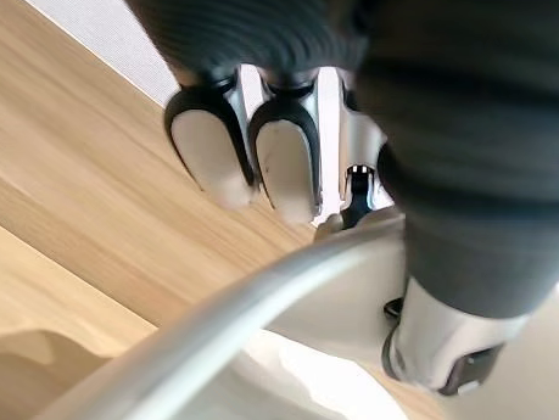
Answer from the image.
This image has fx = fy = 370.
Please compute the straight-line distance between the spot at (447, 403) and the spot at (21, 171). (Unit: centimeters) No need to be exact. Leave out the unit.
16
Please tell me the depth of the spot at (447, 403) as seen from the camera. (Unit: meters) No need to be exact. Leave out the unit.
0.12
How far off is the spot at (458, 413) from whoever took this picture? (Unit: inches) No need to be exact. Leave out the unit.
5
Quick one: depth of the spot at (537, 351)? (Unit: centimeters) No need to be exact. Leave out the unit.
9
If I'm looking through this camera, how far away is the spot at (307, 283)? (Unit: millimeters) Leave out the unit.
74
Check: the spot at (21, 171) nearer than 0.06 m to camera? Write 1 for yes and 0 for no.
0
